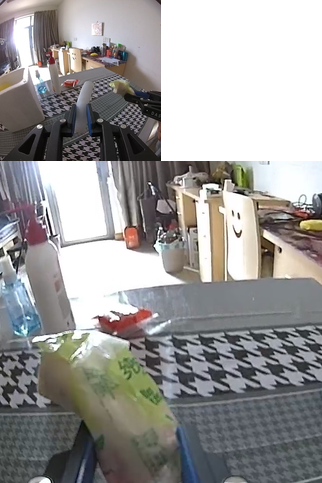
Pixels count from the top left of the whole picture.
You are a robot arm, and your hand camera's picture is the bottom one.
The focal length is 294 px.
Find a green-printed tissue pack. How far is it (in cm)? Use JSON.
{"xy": [117, 407], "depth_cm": 10.6}
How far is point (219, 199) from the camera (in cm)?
151.5
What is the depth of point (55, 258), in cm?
33.9
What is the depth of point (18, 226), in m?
3.198
